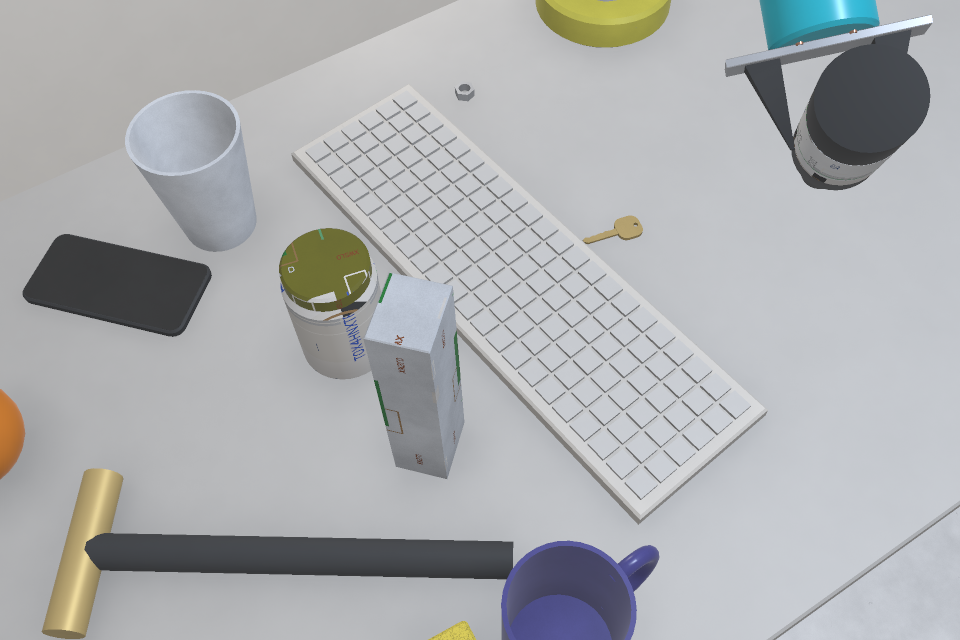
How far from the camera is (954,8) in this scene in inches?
36.24

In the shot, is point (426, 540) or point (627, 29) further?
point (627, 29)

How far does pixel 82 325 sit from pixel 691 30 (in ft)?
2.021

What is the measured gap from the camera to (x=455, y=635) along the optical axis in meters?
0.584

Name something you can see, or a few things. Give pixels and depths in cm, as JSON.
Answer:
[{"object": "cup", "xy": [188, 145], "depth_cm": 76.5}, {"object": "bottle", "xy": [859, 116], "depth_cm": 51.9}]

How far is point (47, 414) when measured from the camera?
2.335ft

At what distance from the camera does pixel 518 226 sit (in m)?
0.773

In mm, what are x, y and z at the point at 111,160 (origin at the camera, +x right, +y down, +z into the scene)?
(-329, -143, 843)

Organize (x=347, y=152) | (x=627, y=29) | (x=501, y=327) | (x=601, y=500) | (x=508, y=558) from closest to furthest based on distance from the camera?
(x=508, y=558), (x=601, y=500), (x=501, y=327), (x=347, y=152), (x=627, y=29)

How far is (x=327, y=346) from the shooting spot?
2.206 ft

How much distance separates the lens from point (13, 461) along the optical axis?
66.4 cm

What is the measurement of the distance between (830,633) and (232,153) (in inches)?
38.18

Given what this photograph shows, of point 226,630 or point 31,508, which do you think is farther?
point 31,508

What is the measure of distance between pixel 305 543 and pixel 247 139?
0.395 metres

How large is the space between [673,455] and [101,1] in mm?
869

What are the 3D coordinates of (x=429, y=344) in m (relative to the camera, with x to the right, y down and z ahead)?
(-0.028, 0.014, 0.522)

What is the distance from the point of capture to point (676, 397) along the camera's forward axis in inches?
27.22

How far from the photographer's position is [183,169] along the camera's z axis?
77.7 centimetres
